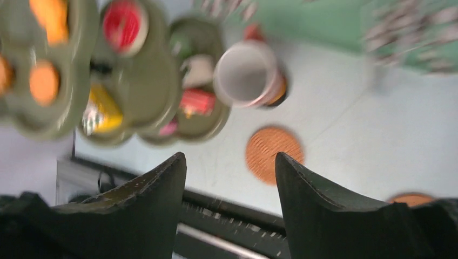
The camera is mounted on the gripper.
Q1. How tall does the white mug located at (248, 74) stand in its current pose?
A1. 10.6 cm.

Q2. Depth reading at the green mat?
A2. 29.8 cm.

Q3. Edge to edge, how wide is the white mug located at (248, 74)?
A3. 8.9 cm.

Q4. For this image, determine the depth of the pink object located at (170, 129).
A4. 46.7 cm.

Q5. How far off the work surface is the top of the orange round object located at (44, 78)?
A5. 25.7 cm.

